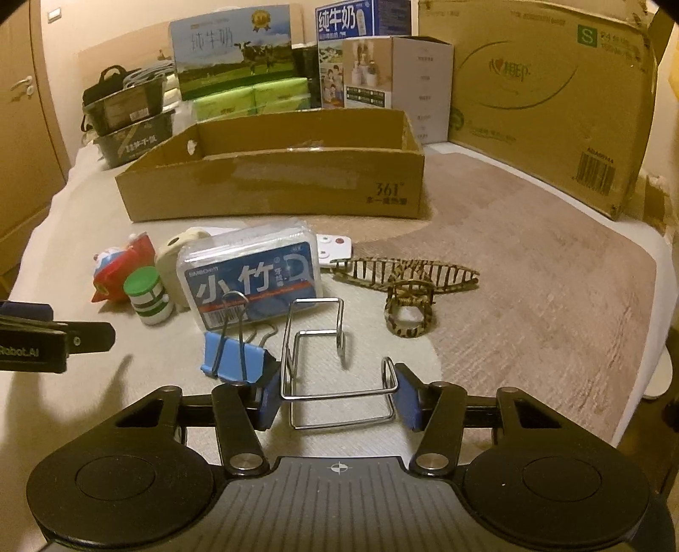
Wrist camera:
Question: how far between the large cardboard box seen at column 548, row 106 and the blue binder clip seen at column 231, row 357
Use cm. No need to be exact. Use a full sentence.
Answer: The distance of the large cardboard box seen at column 548, row 106 from the blue binder clip seen at column 231, row 357 is about 46 centimetres.

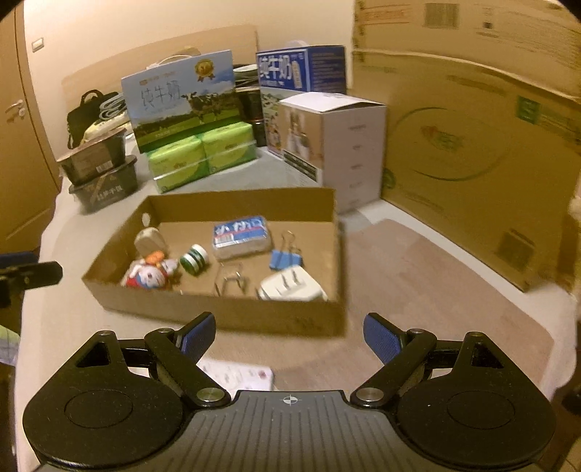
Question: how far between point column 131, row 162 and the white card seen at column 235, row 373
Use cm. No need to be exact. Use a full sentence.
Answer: The distance of point column 131, row 162 from the white card seen at column 235, row 373 is about 58 centimetres.

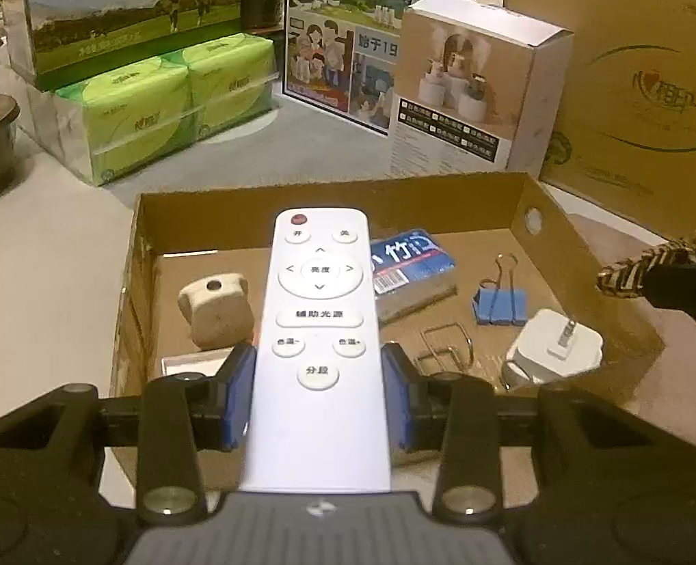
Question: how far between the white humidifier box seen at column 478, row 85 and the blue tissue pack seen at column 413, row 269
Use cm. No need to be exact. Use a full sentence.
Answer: The distance of the white humidifier box seen at column 478, row 85 from the blue tissue pack seen at column 413, row 269 is about 17 centimetres.

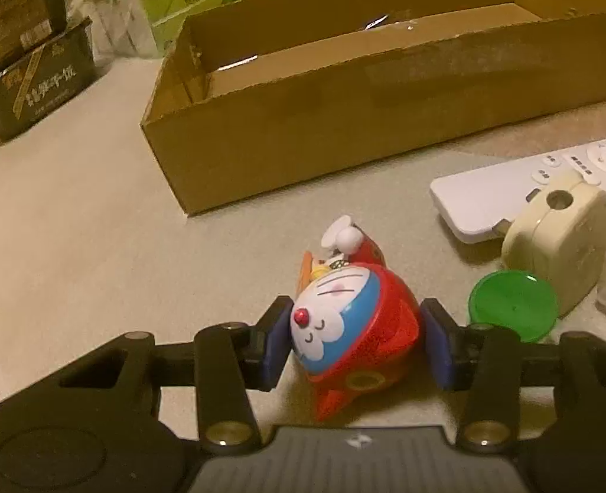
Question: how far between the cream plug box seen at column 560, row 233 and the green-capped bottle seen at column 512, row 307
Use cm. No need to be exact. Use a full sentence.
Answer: The distance of the cream plug box seen at column 560, row 233 from the green-capped bottle seen at column 512, row 307 is about 3 centimetres.

